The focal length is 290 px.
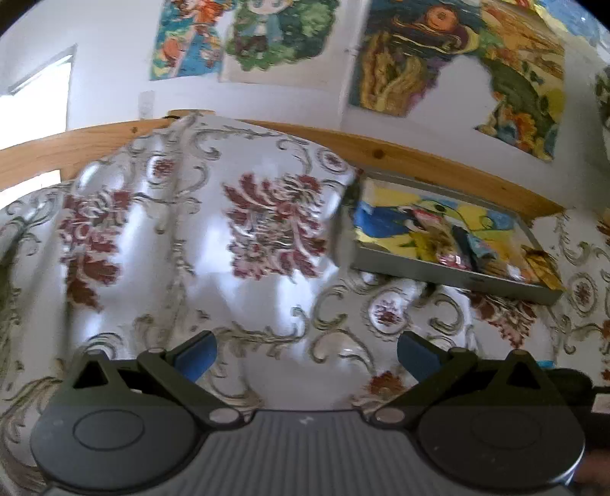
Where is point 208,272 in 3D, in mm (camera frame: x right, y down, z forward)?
(-95, 8, 259)

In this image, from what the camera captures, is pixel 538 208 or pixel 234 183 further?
pixel 538 208

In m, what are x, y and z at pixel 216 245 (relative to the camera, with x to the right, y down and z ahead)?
(-0.096, -0.021, 0.288)

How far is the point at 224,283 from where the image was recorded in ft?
0.891

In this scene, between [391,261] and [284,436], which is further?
[391,261]

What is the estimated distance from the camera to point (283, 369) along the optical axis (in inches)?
9.93

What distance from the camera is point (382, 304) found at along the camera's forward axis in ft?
1.055

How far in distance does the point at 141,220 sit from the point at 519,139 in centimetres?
75.5

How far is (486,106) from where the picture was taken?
0.466 metres

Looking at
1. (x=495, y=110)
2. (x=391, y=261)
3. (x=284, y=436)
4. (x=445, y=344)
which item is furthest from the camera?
(x=495, y=110)

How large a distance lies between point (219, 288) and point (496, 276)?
1.126ft

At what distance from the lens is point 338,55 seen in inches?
19.25

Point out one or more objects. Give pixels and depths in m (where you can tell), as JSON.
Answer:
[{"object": "window", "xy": [31, 111]}, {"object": "wooden rail", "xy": [419, 160], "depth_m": 0.504}, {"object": "floral tablecloth", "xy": [229, 229], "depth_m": 0.309}]

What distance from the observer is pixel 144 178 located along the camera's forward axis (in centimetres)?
31.0

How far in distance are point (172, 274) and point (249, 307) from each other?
0.277 feet

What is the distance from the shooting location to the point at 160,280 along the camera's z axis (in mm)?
252

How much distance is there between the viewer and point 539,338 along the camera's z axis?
0.284 meters

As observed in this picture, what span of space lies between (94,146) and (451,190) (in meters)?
0.664
